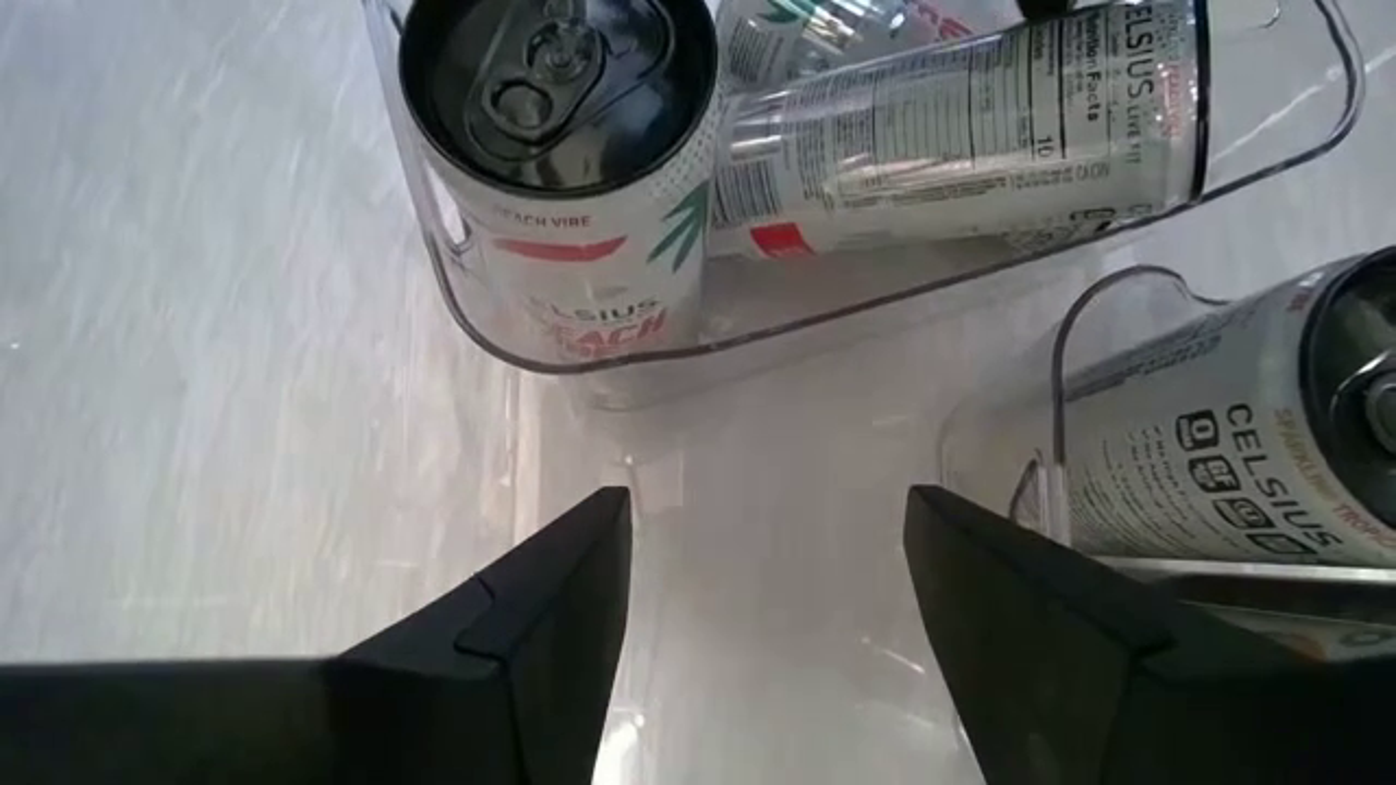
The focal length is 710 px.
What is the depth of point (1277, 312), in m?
0.126
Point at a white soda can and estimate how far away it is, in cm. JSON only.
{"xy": [1229, 426], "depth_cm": 12.8}
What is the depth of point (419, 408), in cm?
27.0
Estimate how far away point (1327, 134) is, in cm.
31.5
